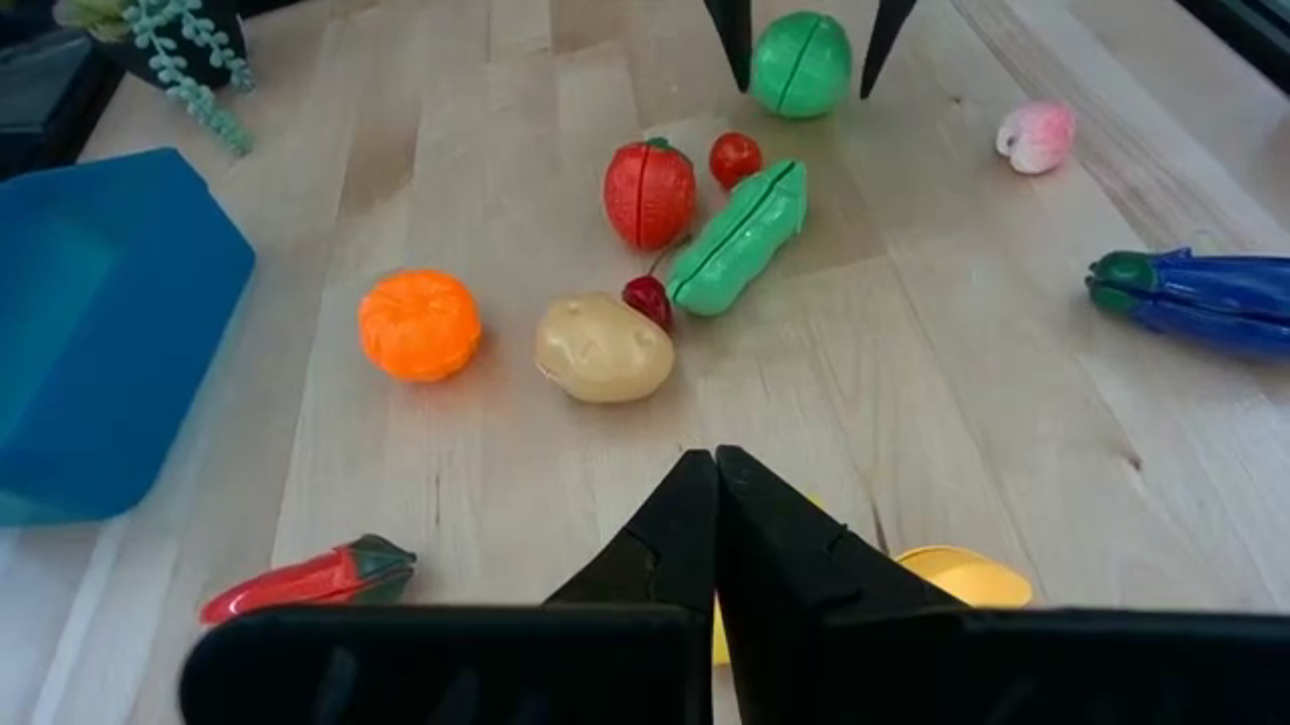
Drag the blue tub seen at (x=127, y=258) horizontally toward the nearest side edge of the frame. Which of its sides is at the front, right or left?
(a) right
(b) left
(b) left

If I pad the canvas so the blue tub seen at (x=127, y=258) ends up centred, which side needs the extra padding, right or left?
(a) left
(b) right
(a) left

